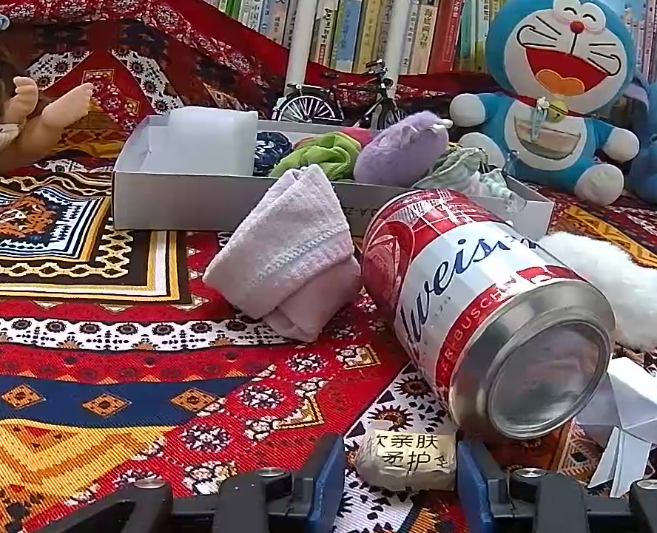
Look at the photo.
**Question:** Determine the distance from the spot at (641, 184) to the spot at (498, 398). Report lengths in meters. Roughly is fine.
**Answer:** 0.60 meters

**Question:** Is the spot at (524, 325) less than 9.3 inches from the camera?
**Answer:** yes

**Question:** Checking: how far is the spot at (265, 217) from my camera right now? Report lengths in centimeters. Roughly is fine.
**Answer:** 24 centimeters

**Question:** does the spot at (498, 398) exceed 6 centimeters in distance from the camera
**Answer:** yes

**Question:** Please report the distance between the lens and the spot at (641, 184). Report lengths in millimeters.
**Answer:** 627 millimeters

